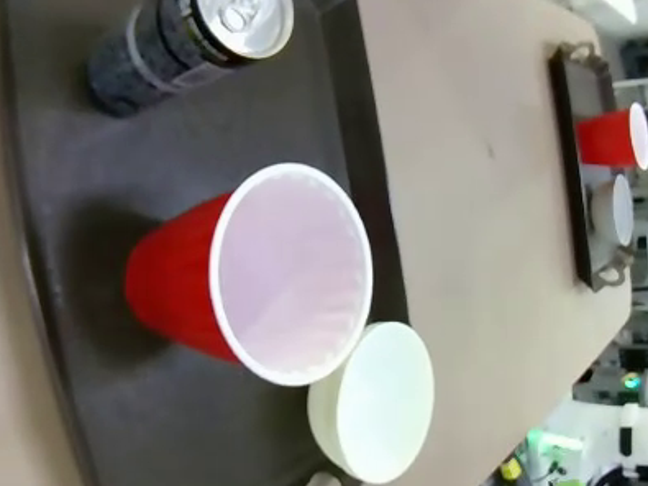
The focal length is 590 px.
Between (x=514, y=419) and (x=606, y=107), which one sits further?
(x=606, y=107)

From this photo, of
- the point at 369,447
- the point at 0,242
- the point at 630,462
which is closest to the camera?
the point at 0,242

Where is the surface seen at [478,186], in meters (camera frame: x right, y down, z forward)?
(0.165, -0.062, 0.625)

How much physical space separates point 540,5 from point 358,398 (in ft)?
2.360

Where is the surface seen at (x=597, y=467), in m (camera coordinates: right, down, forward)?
(0.522, 0.422, 0.996)

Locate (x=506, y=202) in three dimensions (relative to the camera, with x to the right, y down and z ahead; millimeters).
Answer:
(212, -49, 672)

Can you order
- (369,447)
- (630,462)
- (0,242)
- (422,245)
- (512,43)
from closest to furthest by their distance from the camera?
(0,242)
(369,447)
(422,245)
(512,43)
(630,462)

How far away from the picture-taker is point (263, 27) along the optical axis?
0.850 feet

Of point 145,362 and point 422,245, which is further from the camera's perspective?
point 422,245

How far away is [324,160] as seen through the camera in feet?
1.471

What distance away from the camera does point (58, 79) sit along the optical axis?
0.974 feet

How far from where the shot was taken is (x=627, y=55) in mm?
4960

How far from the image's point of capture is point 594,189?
0.901 metres

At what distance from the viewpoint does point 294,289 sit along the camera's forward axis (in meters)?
0.314

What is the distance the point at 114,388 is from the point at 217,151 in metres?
0.160

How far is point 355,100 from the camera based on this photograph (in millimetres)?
454

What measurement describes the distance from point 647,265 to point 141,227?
8.579 ft

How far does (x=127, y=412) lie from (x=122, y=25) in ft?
0.691

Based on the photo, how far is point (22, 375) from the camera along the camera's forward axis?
10.67 inches

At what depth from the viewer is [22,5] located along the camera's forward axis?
0.280 m

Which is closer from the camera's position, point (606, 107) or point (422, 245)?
point (422, 245)

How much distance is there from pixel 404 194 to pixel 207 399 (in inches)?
10.38

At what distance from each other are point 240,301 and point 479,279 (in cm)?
36.9
